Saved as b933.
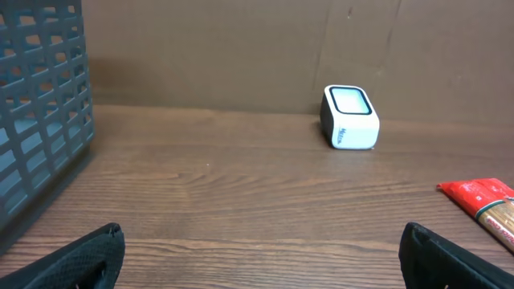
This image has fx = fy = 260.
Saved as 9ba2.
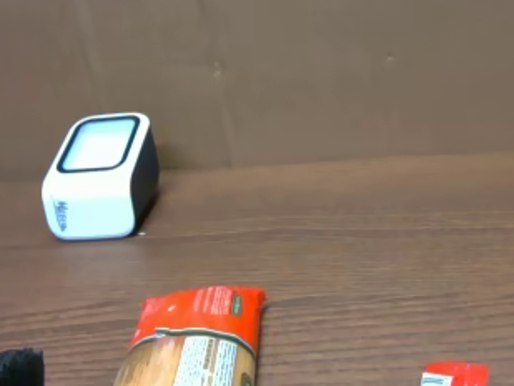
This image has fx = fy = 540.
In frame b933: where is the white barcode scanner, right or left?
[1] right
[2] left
[1]
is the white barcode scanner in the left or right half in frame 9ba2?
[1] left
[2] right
[1]
